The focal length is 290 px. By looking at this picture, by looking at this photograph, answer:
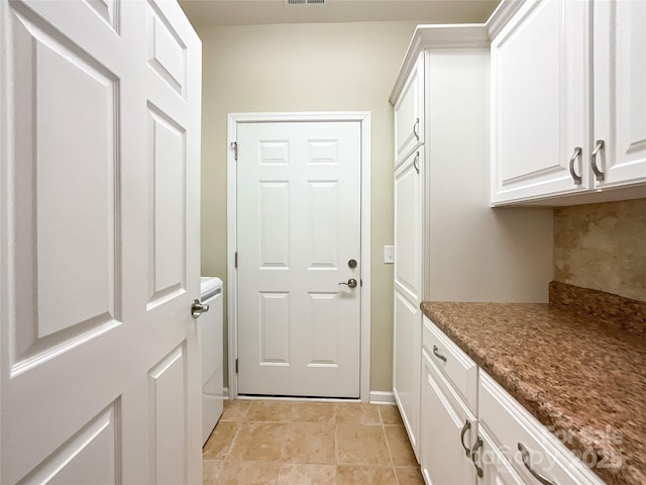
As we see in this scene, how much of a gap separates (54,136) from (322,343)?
6.26ft

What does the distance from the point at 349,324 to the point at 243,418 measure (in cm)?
93

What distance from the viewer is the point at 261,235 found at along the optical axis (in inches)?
83.6

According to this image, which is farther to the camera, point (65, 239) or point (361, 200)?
point (361, 200)

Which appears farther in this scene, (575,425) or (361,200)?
(361,200)

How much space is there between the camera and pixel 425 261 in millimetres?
1401

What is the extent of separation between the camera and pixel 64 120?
546 millimetres

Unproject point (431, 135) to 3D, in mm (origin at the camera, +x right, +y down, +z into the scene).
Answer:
(519, -509, 1390)

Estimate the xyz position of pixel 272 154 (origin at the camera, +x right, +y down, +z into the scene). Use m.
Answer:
(-0.37, -0.64, 2.10)

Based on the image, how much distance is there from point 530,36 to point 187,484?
2095mm

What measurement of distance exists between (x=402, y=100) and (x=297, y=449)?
217 cm

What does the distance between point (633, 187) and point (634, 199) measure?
1.32ft

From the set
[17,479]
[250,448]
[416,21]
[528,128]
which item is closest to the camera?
[17,479]

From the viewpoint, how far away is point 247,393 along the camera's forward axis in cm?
214

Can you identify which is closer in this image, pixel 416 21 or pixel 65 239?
pixel 65 239

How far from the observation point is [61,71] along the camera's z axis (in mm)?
539

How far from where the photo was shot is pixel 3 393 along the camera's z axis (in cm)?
43

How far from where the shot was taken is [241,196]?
2.11 metres

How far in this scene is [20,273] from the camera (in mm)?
470

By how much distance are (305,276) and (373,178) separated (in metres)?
0.86

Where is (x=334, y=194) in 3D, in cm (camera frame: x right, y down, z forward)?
(8, -35, 209)

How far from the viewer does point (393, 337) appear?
2.08 metres

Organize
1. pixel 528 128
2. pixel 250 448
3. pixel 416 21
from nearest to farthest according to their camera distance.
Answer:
pixel 528 128 < pixel 250 448 < pixel 416 21
